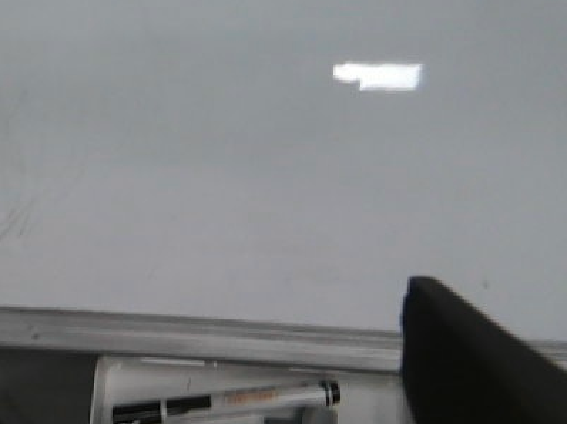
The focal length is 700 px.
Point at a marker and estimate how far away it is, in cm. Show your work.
Position in the image: (158, 411)
Opposite edges: (113, 418), (339, 391)
Span in the image = √((339 − 113)² + (418 − 391)²) = 228 px
Real span ≈ 14.2 cm
Depth = focal length × real span / span in the image = 700 × 14.2 / 228 = 43.6 cm
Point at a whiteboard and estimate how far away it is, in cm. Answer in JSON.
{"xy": [42, 54], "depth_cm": 29.1}
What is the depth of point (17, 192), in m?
0.306
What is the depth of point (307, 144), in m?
0.288
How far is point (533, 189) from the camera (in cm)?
28.2
